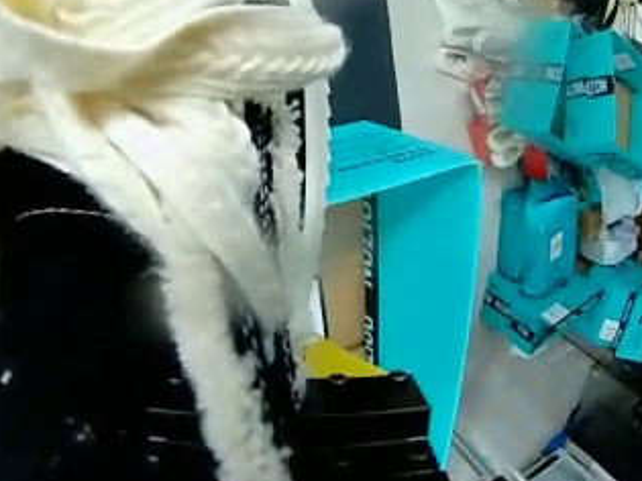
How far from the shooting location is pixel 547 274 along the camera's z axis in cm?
149.5

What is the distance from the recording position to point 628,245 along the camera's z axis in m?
1.50

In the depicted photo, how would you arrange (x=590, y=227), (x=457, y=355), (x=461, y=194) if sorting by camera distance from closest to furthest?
(x=461, y=194), (x=457, y=355), (x=590, y=227)

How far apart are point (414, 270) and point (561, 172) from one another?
1.37 metres

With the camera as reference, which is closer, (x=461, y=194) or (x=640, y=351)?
(x=461, y=194)

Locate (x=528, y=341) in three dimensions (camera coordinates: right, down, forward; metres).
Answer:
(0.828, 0.424, 1.545)

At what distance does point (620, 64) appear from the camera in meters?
1.04

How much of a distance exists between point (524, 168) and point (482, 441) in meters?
1.79

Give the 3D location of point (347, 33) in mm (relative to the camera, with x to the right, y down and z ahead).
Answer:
(26, -184, 352)

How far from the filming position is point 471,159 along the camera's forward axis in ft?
0.86

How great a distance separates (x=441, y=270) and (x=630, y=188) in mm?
1334

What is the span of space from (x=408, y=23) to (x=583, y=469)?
139.96 inches

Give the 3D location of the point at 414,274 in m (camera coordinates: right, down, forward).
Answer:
(0.082, 0.031, 0.372)

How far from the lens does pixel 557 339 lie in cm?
220.5

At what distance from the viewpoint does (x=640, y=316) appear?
1398 mm

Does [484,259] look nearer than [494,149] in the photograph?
No

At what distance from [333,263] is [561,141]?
967 millimetres

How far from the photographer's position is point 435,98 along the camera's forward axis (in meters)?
1.28

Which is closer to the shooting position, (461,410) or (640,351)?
(640,351)

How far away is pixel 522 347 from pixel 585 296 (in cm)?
33.1

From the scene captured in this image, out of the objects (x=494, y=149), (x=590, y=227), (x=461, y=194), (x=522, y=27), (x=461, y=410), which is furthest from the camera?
(x=461, y=410)

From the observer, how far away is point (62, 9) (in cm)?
5.3

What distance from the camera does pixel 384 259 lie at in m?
0.41
